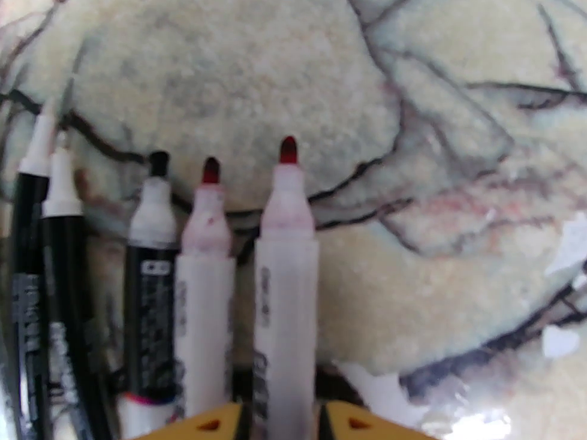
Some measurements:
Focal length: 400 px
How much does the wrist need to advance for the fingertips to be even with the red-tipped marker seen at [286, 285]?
13 millimetres in the pointing direction.

